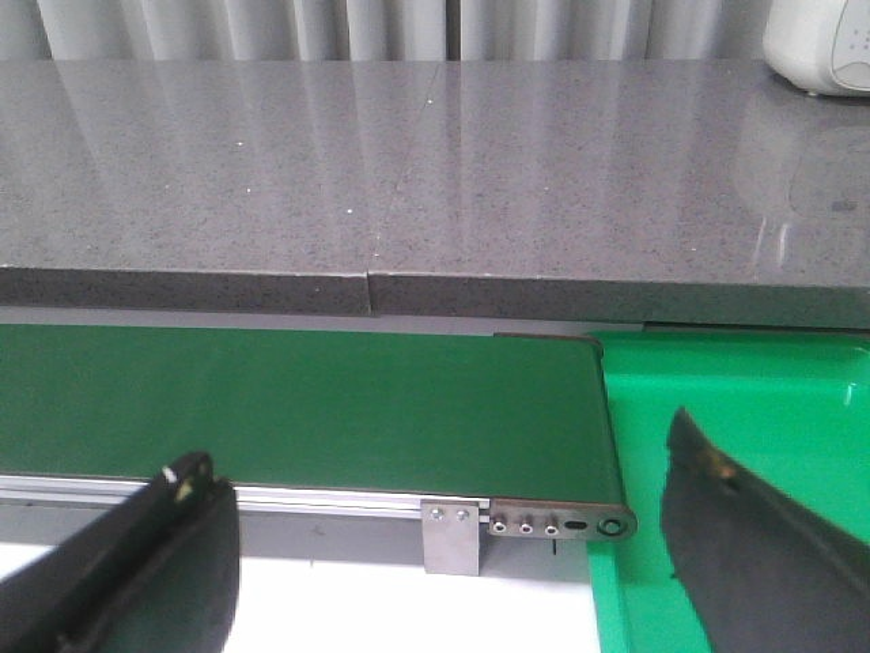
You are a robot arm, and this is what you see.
approach-axis distance from the jaw tips to the green belt located at (x=301, y=410): 294 mm.
the green belt located at (x=301, y=410) lateral side relative to the gripper: Left.
